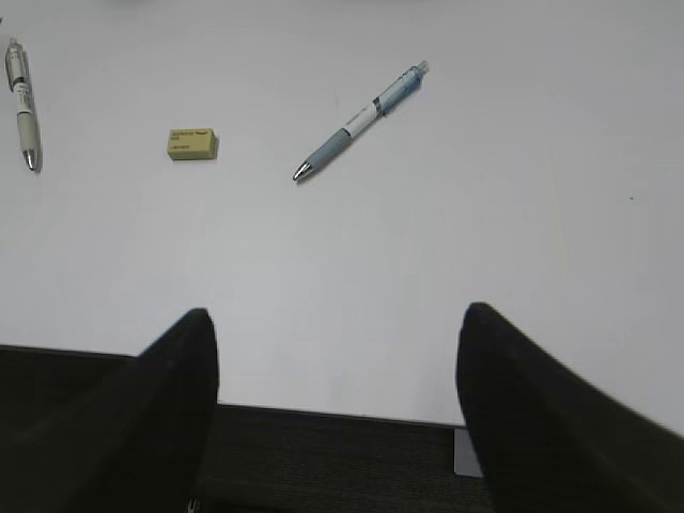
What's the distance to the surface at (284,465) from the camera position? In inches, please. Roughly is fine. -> about 40 in
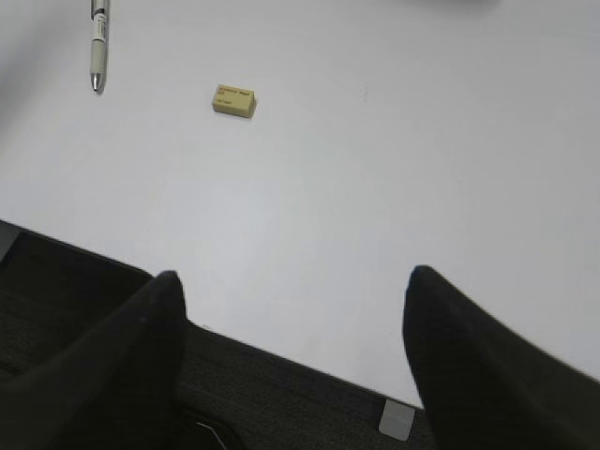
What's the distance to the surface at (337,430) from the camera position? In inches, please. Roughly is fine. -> about 35 in
